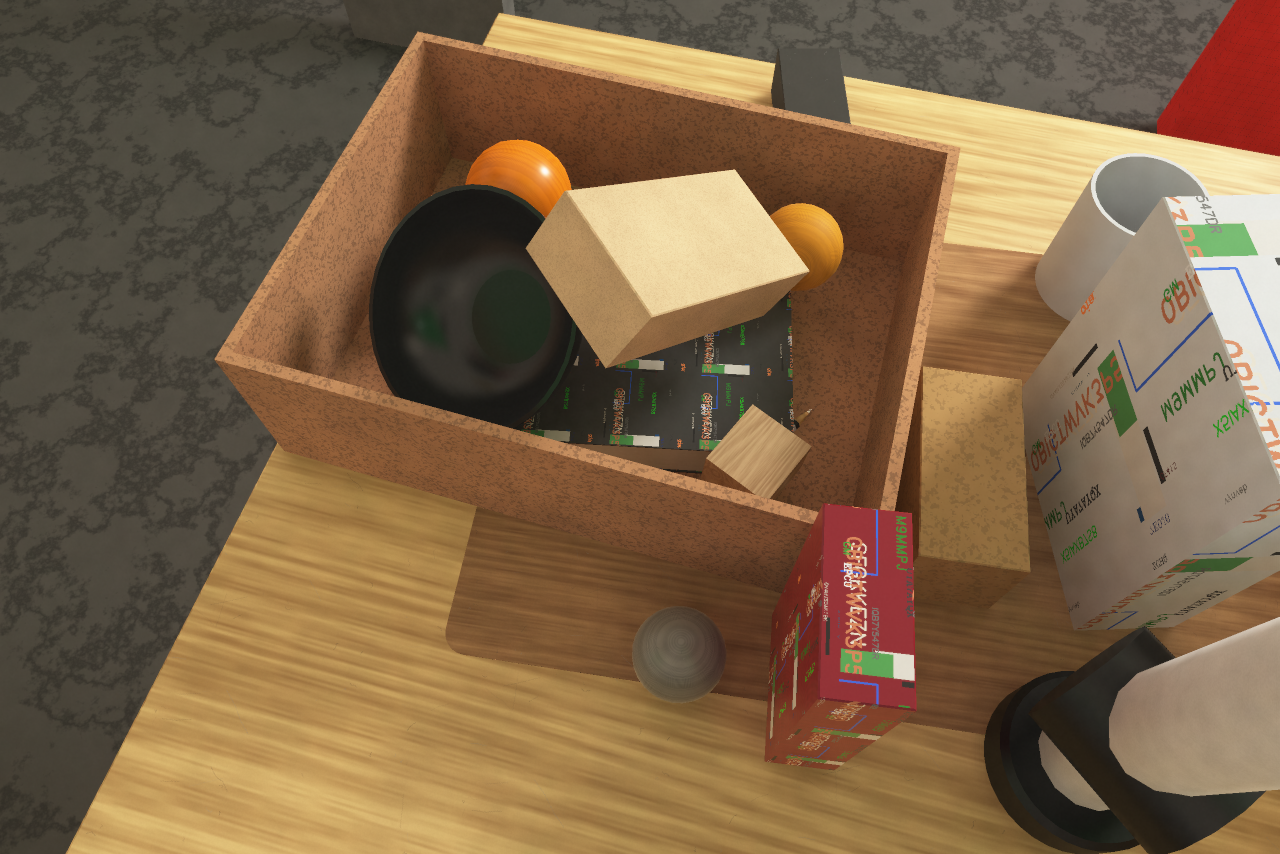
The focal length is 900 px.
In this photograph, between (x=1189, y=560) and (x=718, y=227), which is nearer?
(x=1189, y=560)

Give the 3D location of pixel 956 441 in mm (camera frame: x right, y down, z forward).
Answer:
(197, 9, 562)

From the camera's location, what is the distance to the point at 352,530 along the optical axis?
61.1 centimetres

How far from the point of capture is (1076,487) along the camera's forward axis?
1.869 ft

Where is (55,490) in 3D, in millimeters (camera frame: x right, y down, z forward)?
(-979, 106, 1513)

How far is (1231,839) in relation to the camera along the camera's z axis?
0.52 meters

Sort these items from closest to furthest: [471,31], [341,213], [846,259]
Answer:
[341,213] → [846,259] → [471,31]

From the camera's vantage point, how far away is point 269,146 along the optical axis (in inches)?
74.21

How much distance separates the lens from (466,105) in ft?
2.33

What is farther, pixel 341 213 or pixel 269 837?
pixel 341 213

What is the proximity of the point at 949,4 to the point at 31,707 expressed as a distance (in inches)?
89.71

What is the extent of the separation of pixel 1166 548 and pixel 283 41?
6.942 ft

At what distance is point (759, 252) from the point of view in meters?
0.55

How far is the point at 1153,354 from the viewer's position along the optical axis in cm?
48.3

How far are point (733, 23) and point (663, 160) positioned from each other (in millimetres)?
1563

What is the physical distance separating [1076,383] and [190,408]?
147.5 cm

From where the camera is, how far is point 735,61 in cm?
83.0
